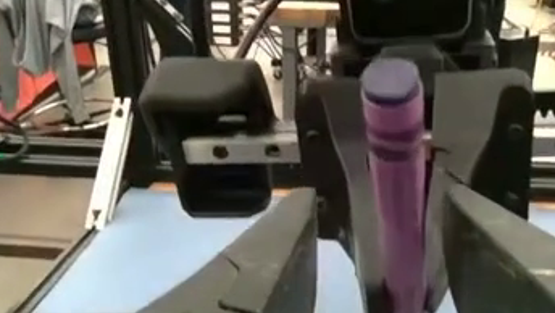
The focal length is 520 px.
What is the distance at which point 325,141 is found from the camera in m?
0.169

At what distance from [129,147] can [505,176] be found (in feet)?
1.767

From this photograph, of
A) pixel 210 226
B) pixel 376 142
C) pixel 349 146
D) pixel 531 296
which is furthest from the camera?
pixel 210 226

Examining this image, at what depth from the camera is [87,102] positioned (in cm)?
292.6

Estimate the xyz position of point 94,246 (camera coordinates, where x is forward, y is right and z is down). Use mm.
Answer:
(546, -180, 88)

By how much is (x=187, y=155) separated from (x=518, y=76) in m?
0.118

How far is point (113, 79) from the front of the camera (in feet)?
2.037

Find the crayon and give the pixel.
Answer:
(389, 191)

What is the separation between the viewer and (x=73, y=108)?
2.658 metres

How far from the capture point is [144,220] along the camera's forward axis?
0.586 meters

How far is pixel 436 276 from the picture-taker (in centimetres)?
11.7

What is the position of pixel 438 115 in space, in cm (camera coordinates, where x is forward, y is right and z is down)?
(15.7, 4.9, -1.3)

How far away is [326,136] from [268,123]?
0.125ft

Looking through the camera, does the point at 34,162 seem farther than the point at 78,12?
No

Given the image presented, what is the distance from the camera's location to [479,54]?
18.5 cm

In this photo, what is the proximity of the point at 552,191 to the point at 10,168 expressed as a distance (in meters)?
0.664

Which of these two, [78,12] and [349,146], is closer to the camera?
[349,146]

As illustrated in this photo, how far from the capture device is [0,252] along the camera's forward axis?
201.6 cm
